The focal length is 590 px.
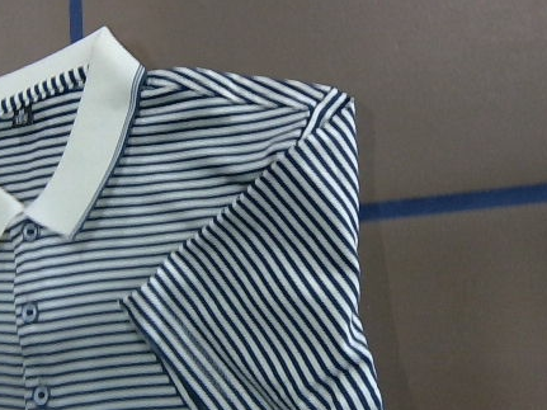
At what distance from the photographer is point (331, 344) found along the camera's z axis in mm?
298

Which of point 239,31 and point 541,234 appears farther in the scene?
point 239,31

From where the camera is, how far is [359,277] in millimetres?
306

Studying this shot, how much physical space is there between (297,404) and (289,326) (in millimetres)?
38

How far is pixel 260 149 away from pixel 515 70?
0.142m

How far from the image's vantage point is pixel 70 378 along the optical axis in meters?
0.347

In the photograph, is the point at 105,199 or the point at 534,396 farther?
the point at 105,199

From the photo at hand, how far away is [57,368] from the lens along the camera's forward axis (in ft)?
1.147

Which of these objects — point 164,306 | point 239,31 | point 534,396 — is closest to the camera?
point 534,396

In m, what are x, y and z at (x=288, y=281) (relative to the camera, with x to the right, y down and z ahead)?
(0.008, 0.040, 0.311)

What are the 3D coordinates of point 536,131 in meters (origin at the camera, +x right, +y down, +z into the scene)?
(0.135, -0.038, 0.302)

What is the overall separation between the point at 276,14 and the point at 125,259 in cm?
17.1

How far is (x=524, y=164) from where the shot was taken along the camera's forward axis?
0.988 ft

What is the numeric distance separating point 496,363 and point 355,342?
0.070 metres

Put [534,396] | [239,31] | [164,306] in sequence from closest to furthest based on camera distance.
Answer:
[534,396], [164,306], [239,31]

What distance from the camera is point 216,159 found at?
341 millimetres

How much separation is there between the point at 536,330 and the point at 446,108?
0.122 meters

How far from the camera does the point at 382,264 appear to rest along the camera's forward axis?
12.34 inches

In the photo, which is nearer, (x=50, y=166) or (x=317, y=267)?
(x=317, y=267)

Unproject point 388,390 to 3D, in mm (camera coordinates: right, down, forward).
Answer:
(59, 95, 306)

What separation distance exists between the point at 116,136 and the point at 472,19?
0.217 metres

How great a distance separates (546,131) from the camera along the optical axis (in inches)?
11.85

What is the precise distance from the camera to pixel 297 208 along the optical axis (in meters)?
0.314
